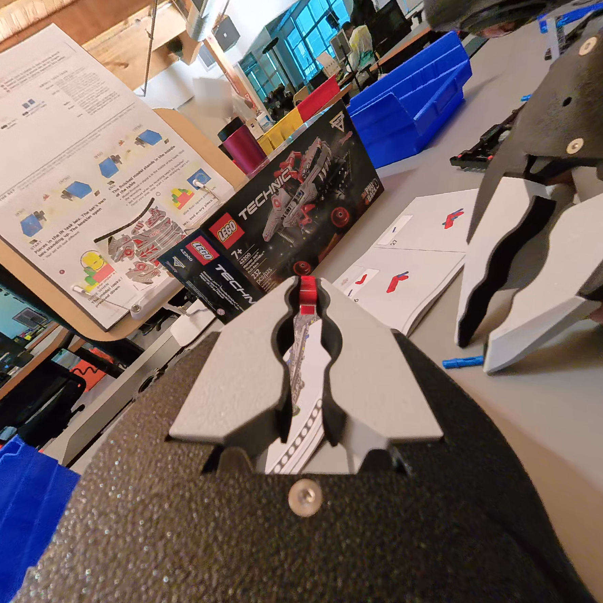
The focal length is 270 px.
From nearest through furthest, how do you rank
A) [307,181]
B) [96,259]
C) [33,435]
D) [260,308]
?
1. [260,308]
2. [307,181]
3. [96,259]
4. [33,435]

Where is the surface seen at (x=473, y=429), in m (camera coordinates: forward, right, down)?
(0.064, 0.041, 0.031)

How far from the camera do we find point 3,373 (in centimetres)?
139.7

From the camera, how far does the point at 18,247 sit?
15.34 inches

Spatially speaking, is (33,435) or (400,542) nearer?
(400,542)

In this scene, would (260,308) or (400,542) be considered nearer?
(400,542)

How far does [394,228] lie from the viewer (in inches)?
13.28

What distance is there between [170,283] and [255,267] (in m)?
0.140

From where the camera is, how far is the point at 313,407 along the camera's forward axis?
210 mm

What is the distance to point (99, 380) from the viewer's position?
8.721 ft

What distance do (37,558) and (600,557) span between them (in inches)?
14.68

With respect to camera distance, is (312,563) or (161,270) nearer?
(312,563)

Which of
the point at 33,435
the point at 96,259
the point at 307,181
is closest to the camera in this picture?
the point at 307,181

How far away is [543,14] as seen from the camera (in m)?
0.090

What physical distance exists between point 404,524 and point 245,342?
6.4 cm

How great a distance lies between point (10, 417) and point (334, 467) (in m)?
2.176

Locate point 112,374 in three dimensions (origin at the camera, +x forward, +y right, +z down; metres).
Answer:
(1.790, -1.220, 0.469)

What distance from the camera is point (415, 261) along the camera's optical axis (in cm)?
26.9

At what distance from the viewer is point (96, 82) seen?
44.8cm

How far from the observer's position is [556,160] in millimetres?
127

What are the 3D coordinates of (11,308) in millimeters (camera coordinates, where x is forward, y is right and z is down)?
(3976, -4094, 98)

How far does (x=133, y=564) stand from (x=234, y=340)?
0.058 metres

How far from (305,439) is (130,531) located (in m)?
0.170
